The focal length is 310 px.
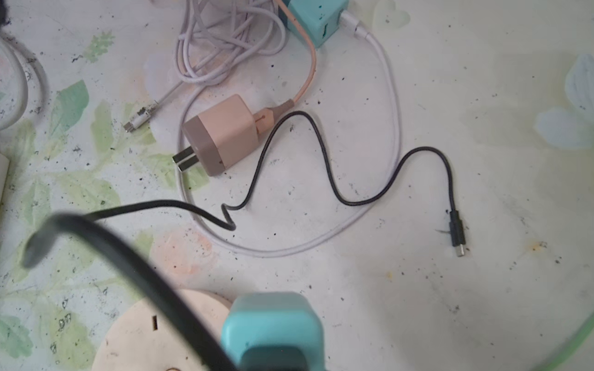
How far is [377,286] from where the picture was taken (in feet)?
0.70

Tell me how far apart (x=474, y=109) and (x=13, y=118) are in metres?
0.37

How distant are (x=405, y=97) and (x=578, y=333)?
0.19 metres

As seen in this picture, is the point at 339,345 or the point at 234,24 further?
the point at 234,24

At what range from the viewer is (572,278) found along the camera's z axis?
0.719 ft

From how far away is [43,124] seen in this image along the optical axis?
253 mm

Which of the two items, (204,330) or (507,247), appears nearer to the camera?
(204,330)

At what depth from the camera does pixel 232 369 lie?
0.201ft

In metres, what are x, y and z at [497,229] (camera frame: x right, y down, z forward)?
(0.141, 0.031, 0.229)

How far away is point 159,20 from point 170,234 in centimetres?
19.1

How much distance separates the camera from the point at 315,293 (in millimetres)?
212

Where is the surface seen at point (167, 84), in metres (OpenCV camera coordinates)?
(-0.113, -0.080, 0.266)

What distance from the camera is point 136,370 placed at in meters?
0.17

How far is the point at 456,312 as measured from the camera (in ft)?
0.69

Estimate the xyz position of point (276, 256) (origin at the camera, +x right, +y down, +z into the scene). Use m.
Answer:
(-0.016, 0.049, 0.219)

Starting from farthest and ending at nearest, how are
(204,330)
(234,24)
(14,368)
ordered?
(234,24)
(14,368)
(204,330)

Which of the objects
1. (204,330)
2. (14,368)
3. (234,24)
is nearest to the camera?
(204,330)

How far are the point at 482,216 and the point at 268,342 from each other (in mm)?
213

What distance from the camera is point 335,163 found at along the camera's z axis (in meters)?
0.24

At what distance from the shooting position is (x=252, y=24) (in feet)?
0.94

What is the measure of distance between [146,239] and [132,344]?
7.3 cm

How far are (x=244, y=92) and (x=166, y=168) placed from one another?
8.7cm

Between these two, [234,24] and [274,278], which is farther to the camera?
[234,24]
